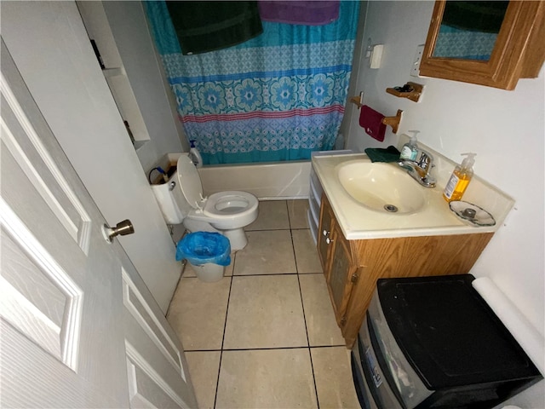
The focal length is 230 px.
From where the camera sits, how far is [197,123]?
216 cm

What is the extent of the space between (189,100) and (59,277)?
196 centimetres

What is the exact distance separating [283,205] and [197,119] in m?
1.19

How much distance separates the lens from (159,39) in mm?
1780

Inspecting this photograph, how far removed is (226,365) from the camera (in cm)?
127

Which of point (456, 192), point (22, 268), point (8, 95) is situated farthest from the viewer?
point (456, 192)

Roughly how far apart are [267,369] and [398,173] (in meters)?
1.26

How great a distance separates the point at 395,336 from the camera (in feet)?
2.40

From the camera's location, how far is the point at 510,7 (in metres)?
0.64

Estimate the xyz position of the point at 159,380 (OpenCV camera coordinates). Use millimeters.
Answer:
(-376, 586, 766)

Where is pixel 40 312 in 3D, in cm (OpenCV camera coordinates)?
(-36, 17, 36)

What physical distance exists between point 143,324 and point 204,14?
199cm

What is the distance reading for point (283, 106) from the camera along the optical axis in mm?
2082

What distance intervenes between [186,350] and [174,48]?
7.06 feet

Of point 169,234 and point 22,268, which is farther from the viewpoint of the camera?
point 169,234

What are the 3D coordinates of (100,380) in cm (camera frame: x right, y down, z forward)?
(-34, 35, 46)

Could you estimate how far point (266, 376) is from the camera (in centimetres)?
122

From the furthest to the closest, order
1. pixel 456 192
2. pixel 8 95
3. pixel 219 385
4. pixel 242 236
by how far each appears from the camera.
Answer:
pixel 242 236
pixel 219 385
pixel 456 192
pixel 8 95

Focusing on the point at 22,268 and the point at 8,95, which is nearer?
the point at 22,268

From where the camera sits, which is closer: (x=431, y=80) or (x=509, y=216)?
(x=509, y=216)

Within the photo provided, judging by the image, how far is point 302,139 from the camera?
228 centimetres

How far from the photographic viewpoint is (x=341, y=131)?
2.39 metres

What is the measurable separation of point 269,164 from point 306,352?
1.65m
